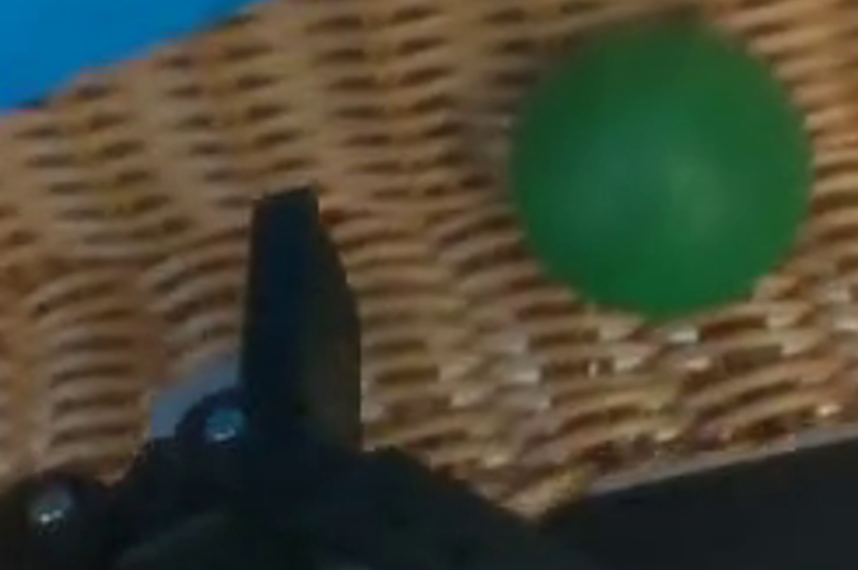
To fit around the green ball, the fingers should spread four centimetres.
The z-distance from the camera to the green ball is thirty centimetres.
